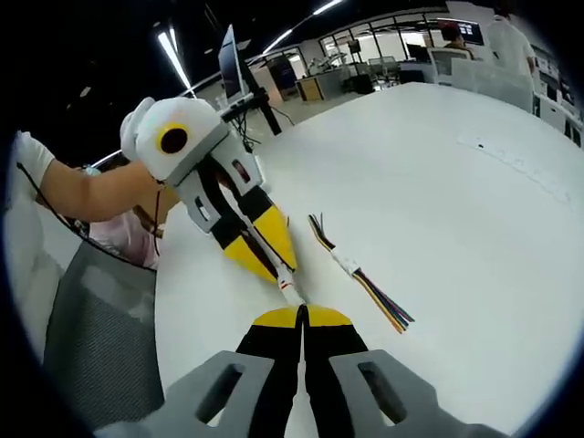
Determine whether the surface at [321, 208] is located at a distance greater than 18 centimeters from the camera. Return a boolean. true
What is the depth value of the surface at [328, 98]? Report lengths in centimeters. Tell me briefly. The distance from the camera to the surface at [328, 98] is 394.6 centimeters.
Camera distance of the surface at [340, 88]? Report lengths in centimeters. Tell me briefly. The estimated depth of the surface at [340, 88] from the camera is 386.8 centimeters.
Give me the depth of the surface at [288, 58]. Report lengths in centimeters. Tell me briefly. Measured from the camera, the surface at [288, 58] is 416.1 centimeters away.
